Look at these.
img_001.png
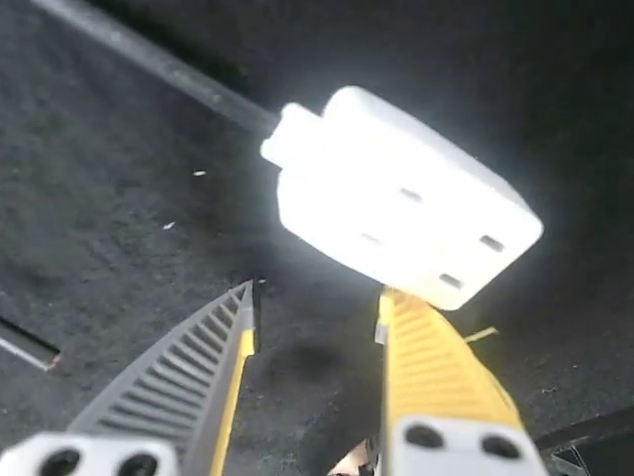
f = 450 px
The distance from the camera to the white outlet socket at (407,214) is 9.9 centimeters.
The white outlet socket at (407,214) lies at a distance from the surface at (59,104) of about 7.7 centimeters.
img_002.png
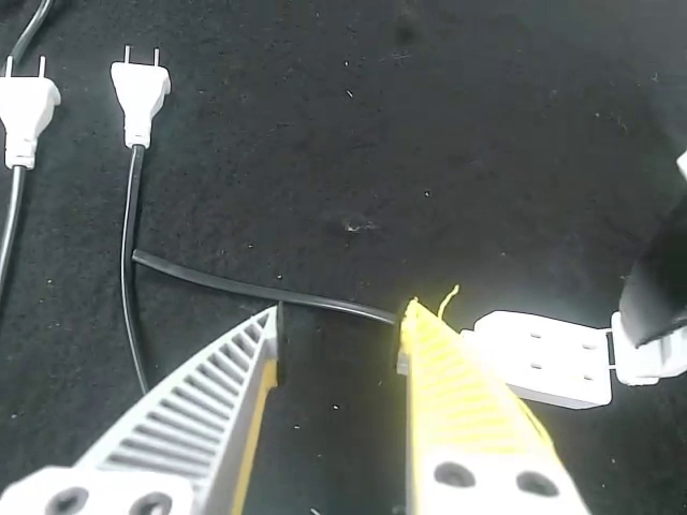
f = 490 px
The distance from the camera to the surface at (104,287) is 18.4 centimeters.
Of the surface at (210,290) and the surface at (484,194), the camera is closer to the surface at (210,290).
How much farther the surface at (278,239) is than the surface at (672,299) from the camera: 8.4 centimeters.
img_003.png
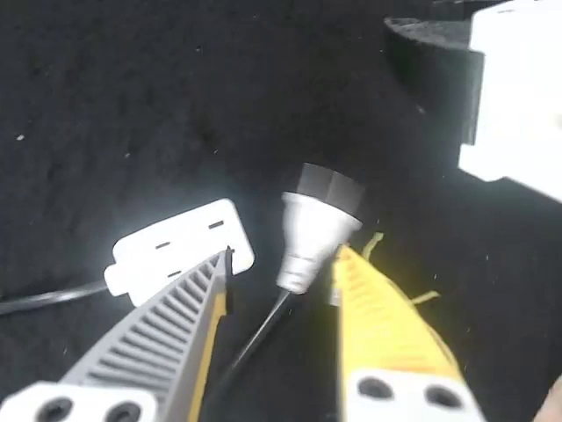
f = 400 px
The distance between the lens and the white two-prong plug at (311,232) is 14.9 centimeters.
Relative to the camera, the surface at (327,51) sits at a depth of 20.1 centimeters.
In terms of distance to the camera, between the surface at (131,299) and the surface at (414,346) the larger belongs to the surface at (131,299).
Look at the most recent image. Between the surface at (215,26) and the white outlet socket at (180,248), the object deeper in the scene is the surface at (215,26).
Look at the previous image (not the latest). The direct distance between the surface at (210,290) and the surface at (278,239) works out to 3.5 centimeters.
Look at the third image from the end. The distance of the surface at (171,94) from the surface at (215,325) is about 5.2 centimeters.
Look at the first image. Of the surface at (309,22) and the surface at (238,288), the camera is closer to the surface at (309,22).
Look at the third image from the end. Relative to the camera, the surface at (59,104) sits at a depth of 9.5 centimeters.
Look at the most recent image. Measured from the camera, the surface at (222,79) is 19.3 centimeters away.
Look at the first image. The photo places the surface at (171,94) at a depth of 9.4 centimeters.
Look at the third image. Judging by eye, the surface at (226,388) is 16.9 centimeters from the camera.
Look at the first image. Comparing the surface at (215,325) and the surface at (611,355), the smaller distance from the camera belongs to the surface at (215,325).
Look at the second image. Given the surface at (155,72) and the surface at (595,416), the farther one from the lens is the surface at (155,72).
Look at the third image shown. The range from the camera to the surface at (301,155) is 19.0 centimeters.
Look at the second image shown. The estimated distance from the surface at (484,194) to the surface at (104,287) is 17.3 centimeters.
